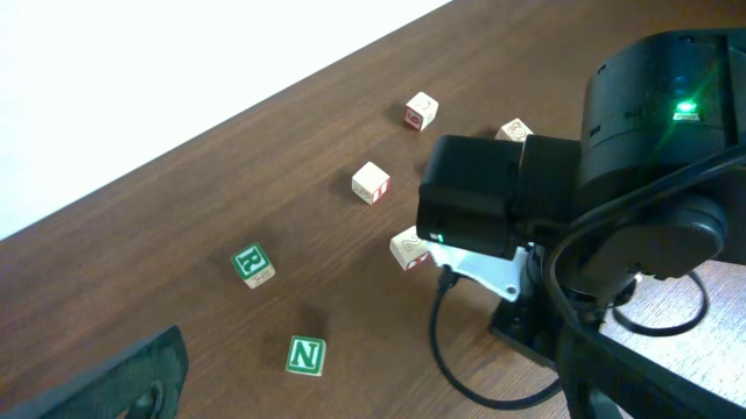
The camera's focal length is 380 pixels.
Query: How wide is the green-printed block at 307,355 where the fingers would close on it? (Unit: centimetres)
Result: Close to 3.1 cm.
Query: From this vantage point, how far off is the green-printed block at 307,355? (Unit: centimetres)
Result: About 33.5 cm.
